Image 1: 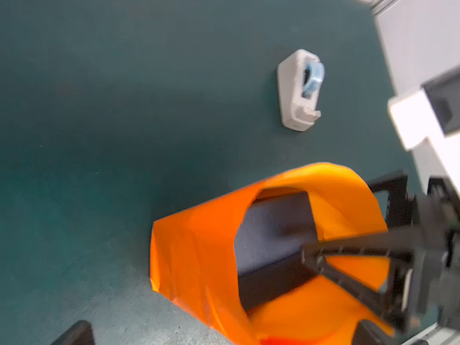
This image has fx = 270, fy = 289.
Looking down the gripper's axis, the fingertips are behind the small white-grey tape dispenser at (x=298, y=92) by 39.3 centimeters.
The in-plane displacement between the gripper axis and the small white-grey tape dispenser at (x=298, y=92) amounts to 12.2 centimeters to the right and 2.1 centimeters up.
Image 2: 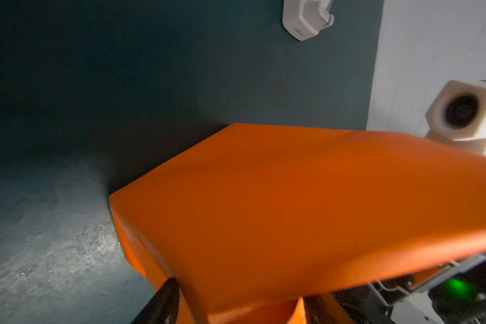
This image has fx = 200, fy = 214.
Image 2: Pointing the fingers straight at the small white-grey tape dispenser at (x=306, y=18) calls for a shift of 7.5 centimeters to the right and 13.5 centimeters up.
